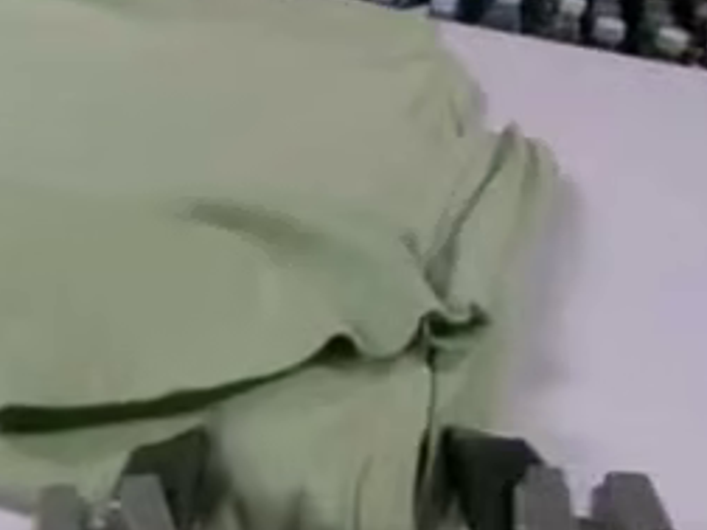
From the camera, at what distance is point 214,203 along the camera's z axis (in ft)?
1.086

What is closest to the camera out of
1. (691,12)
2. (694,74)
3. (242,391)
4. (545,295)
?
(242,391)

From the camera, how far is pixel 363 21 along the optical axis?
47.5 cm

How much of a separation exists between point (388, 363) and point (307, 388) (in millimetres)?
28

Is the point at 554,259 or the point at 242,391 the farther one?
the point at 554,259

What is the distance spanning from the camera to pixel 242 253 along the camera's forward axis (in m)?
0.309

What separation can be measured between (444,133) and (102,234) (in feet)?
0.521

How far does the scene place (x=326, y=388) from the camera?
27.2 cm

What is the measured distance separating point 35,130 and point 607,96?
268 millimetres

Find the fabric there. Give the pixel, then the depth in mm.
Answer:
(315,469), 244 mm

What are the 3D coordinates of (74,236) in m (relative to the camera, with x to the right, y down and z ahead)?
(-0.093, -0.009, 0.306)

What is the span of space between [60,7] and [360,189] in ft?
0.641

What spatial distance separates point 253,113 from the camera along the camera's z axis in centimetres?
39.3

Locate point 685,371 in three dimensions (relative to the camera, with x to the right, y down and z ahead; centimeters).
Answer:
(10.6, 3.4, 30.3)

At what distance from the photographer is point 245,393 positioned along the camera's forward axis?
267mm

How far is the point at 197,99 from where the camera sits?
1.303 ft

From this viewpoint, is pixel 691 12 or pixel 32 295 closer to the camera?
pixel 32 295

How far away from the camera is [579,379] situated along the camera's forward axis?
0.293 meters
